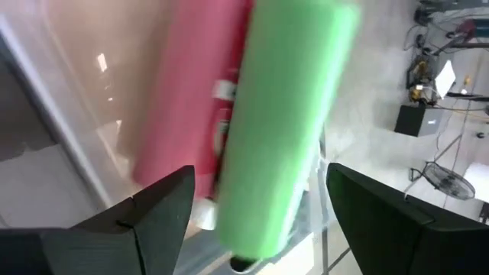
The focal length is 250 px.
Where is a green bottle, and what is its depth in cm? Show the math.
Pixel: (286, 121)
Opposite edges: (231, 117), (319, 136)
Span in pixels = √((319 - 231)² + (136 - 117)²) = 90 px
Real span ≈ 4.9 cm
Distance from the camera = focal length · real span / span in pixels = 250 · 4.9 / 90 = 13.6 cm
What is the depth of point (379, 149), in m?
2.409
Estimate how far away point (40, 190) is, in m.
0.140
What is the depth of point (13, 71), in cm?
12.1
